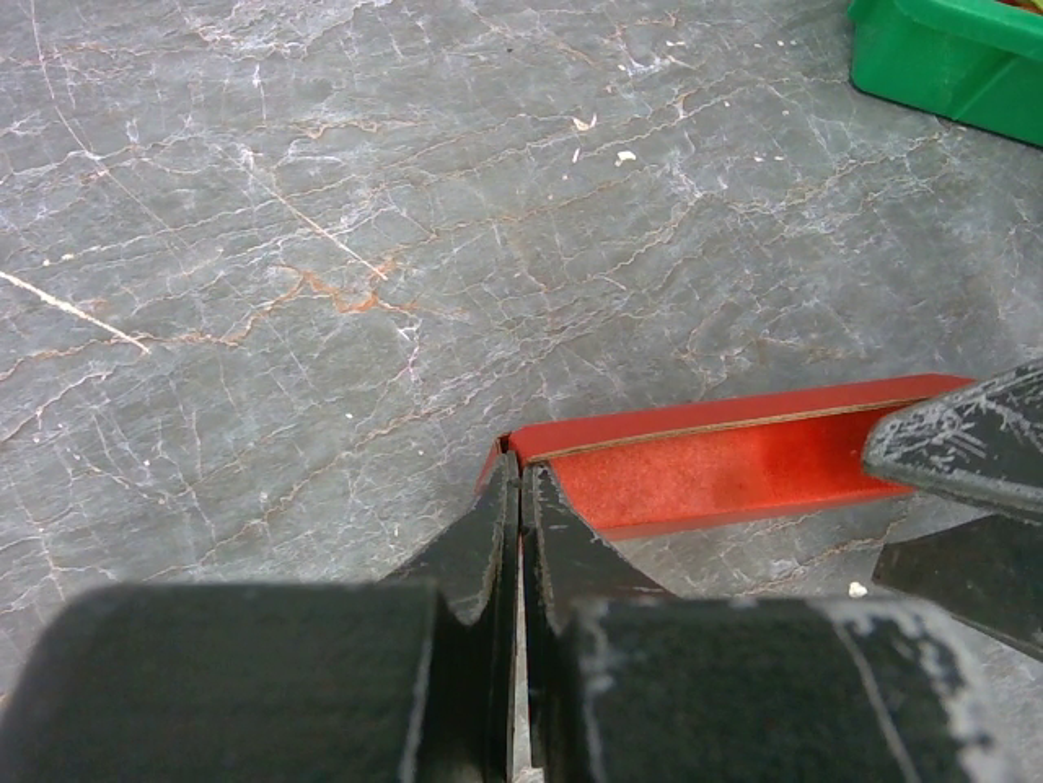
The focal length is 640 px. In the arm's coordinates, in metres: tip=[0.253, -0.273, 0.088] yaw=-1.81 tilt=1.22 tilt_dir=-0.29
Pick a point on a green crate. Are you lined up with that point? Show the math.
Green crate: pixel (962, 61)
Spot straight below the gripper: (491, 528)
Gap right in the image ≈ 0.206 m
Gap up in the image ≈ 0.204 m
Image right, in the arm's axes = (cos(yaw), sin(yaw)) = (cos(-1.81), sin(-1.81)) = (-0.237, -0.972)
Image up, in the arm's axes = (-sin(yaw), cos(yaw)) = (0.972, -0.237)
Move = gap right × image right + gap up × image up = 0.206 × (-0.237, -0.972) + 0.204 × (0.972, -0.237) = (0.149, -0.249) m
Target = tip + move = (0.253, -0.273) + (0.149, -0.249) = (0.402, -0.522) m
Length of the move = √(0.149² + (-0.249)²) = 0.290 m
Lined up (within 0.02 m)? 0.290 ≥ 0.02, so no
